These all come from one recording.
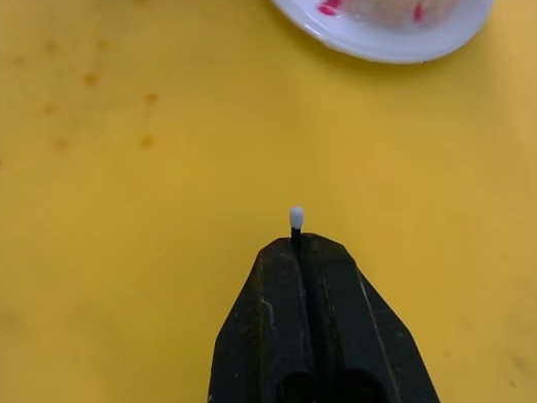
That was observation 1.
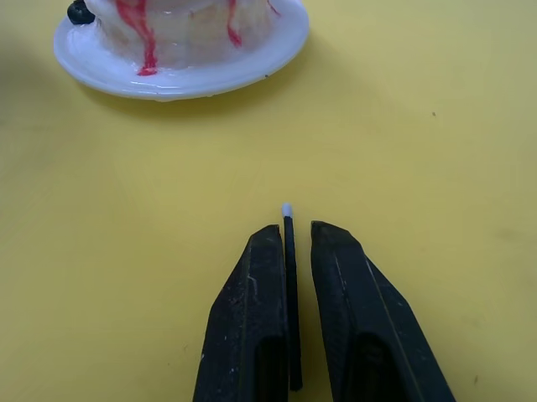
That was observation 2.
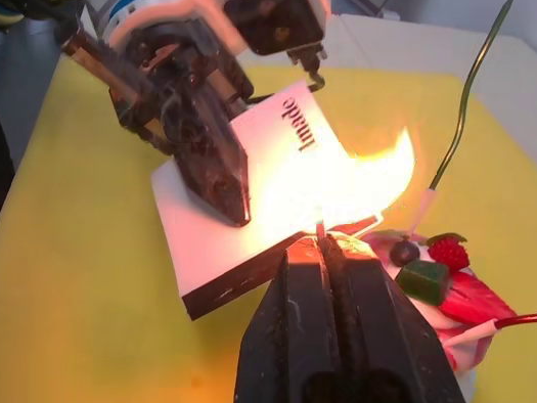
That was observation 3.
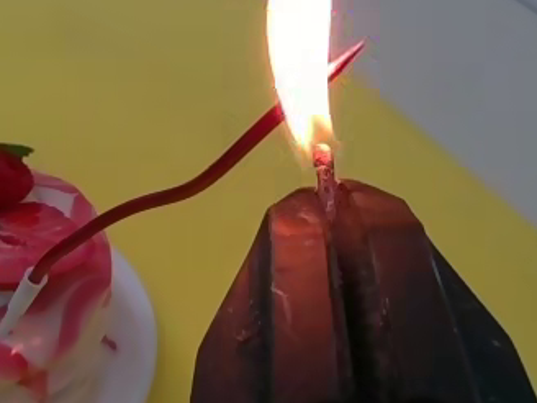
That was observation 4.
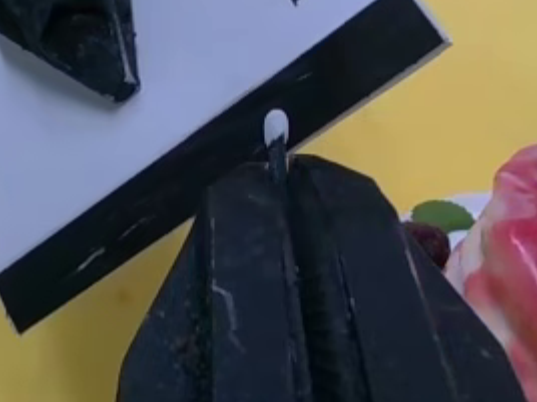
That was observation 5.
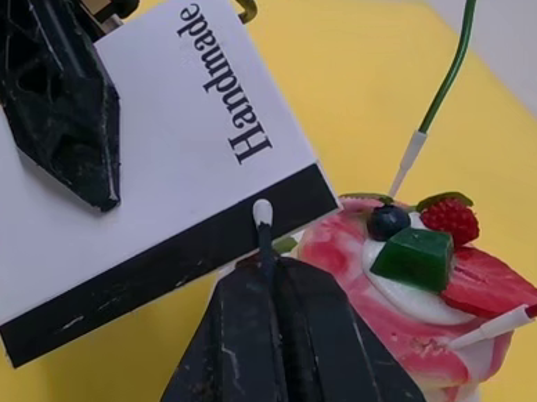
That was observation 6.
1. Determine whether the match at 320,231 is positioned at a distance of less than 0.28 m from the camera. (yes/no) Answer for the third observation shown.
yes
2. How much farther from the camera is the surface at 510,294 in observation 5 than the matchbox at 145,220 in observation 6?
0.066 m
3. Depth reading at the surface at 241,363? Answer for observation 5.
approximately 0.063 m
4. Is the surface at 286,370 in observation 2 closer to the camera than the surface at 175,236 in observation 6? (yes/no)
yes
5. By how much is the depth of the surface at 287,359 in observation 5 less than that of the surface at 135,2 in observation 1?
0.090 m
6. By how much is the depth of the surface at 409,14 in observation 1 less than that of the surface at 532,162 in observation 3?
0.270 m
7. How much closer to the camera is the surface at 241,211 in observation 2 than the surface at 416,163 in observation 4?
0.269 m
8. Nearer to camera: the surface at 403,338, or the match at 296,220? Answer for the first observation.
the surface at 403,338
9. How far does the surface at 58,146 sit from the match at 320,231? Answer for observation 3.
approximately 0.262 m
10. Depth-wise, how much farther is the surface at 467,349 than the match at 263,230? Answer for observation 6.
approximately 0.068 m
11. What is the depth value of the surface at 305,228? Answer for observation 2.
approximately 0.102 m
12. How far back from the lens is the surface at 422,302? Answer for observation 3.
approximately 0.196 m
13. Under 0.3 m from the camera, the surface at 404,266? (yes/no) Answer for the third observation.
yes
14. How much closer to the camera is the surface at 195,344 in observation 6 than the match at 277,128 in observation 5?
0.038 m
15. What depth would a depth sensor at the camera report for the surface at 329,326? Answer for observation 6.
approximately 0.073 m
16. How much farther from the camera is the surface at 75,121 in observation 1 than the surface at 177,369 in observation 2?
0.061 m
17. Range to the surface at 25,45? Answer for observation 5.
approximately 0.129 m
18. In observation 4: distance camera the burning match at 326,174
approximately 0.093 m
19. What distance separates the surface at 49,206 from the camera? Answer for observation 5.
approximately 0.127 m
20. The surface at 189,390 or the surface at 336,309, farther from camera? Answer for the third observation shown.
the surface at 189,390
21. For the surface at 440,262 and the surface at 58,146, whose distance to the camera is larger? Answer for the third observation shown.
the surface at 58,146
